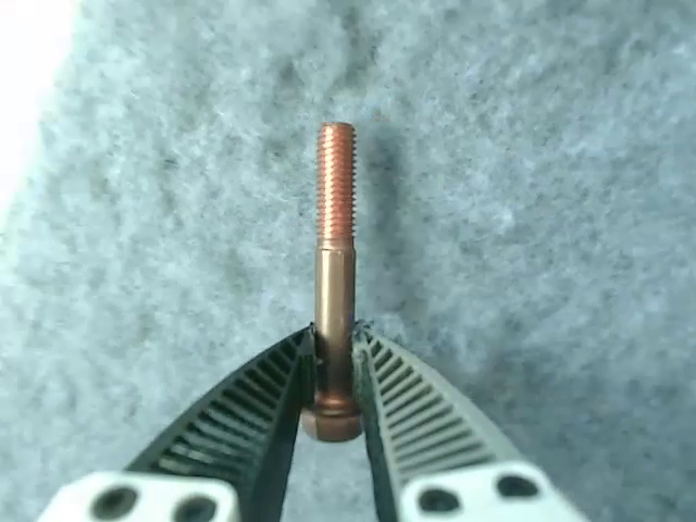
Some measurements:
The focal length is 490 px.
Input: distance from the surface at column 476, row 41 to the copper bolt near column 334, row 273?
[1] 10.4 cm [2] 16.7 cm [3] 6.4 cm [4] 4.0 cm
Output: [3] 6.4 cm
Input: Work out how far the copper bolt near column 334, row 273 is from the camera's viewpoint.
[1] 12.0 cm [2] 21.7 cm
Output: [1] 12.0 cm
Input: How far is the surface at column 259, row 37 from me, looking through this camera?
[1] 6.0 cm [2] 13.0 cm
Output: [2] 13.0 cm
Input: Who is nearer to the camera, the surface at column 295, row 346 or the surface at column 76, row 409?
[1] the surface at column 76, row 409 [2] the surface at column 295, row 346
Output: [2] the surface at column 295, row 346
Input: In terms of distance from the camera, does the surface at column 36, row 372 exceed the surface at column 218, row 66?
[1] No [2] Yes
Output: [2] Yes
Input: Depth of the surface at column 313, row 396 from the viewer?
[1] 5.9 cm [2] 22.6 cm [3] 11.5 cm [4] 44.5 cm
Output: [3] 11.5 cm
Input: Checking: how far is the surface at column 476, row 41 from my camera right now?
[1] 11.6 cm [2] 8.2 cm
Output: [1] 11.6 cm
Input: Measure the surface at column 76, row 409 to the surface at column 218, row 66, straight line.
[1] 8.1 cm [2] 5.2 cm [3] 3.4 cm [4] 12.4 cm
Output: [4] 12.4 cm
